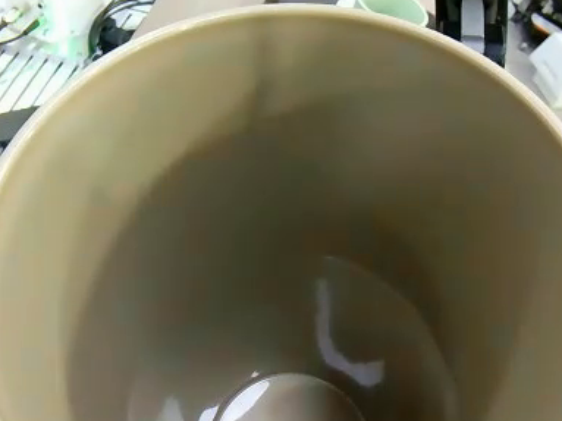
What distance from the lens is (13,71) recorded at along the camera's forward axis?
2.636ft

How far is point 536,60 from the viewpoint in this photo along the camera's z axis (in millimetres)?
2419

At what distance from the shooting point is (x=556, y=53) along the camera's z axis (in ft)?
7.561

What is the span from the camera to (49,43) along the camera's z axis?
0.837 m

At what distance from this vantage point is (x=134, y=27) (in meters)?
0.888

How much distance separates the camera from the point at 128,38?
2.823 ft

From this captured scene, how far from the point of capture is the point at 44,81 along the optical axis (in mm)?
805
